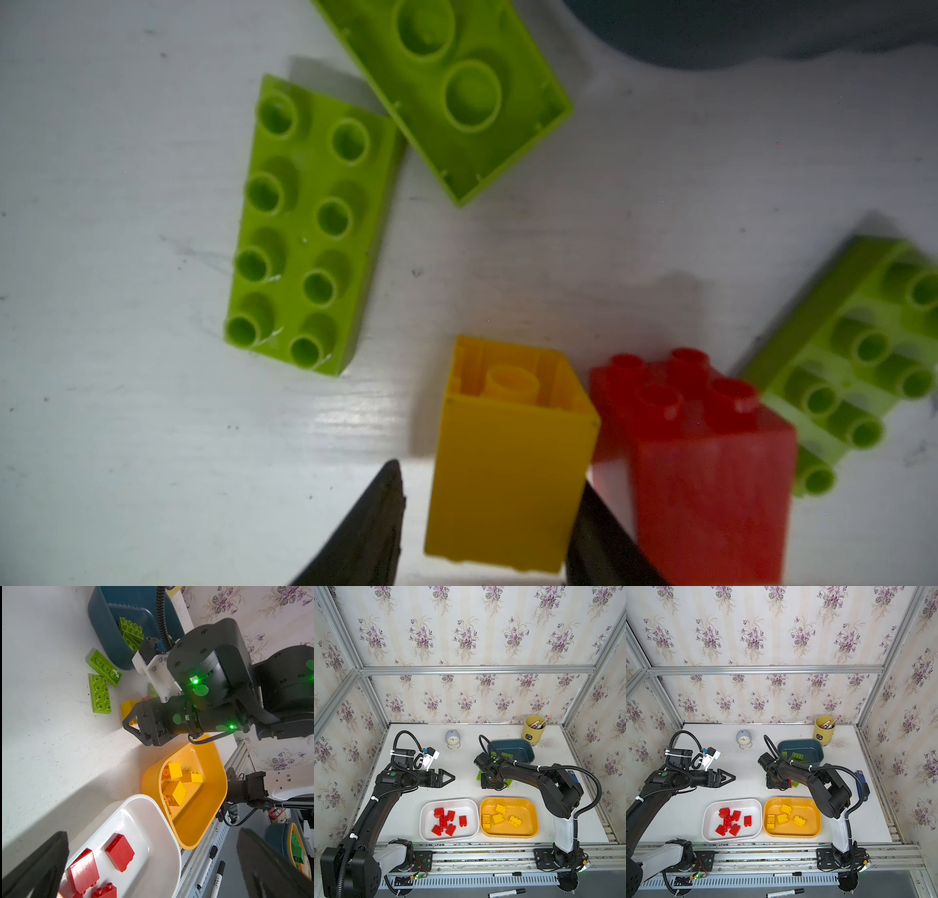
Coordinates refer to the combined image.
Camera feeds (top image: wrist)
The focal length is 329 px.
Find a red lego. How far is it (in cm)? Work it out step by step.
Location: (700, 446)
Endpoints: (629, 472), (796, 461)
Size in pixels = sqrt((796 - 629)^2 + (472 - 461)^2) = 167 px
Physical size: about 3.3 cm
Depth = focal length * physical size / size in pixels = 329 * 3.3 / 167 = 6.5 cm
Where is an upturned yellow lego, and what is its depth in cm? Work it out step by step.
Location: (507, 457)
Endpoints: (438, 445), (587, 469)
Size in pixels = sqrt((587 - 438)^2 + (469 - 445)^2) = 151 px
Physical size: about 3.1 cm
Depth = focal length * physical size / size in pixels = 329 * 3.1 / 151 = 6.8 cm
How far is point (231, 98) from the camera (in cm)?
8.3
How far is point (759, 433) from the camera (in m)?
0.066
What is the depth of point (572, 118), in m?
0.082
